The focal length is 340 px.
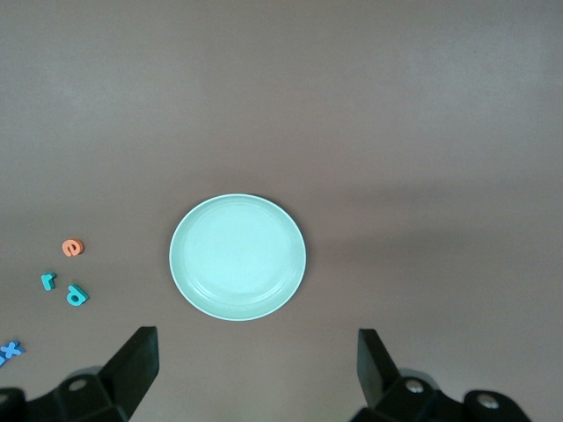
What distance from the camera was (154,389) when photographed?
57.0 cm

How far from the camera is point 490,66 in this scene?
475 mm

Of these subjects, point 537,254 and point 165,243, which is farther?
point 537,254

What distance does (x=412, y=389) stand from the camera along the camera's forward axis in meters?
0.102

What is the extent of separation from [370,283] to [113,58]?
1.620 ft

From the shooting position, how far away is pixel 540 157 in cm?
50.9

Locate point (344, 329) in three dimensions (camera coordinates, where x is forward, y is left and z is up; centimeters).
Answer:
(56.0, -10.0, -19.3)

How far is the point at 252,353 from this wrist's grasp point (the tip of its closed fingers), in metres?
0.439

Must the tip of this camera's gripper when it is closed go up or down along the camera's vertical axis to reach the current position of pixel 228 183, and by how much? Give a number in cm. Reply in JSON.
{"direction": "up", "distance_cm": 10.2}

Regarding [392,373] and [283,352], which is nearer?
[392,373]

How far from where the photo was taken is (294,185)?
1.642 feet

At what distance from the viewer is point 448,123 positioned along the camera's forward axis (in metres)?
0.491

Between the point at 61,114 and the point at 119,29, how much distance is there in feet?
0.458

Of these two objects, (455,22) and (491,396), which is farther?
(455,22)

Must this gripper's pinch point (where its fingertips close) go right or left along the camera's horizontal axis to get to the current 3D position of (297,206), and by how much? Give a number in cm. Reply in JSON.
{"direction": "right", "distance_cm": 3.2}

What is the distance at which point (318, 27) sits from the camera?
45.2 centimetres

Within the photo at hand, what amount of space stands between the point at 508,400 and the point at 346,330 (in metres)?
0.487

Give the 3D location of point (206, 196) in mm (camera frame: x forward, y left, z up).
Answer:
(498, 113, 23)

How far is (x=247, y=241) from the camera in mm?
515

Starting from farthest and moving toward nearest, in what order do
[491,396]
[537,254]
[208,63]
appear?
[537,254] → [208,63] → [491,396]

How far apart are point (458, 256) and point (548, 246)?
150 mm

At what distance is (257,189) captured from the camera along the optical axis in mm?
499

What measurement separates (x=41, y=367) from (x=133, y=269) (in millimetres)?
233

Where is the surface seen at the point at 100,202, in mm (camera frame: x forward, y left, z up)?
(491, 266, 14)

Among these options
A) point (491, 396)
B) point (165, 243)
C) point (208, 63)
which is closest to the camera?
point (491, 396)

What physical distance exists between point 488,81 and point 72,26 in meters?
0.569

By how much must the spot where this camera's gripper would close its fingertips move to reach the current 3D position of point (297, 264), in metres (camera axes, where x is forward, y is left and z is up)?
(0.349, -0.032, -0.018)
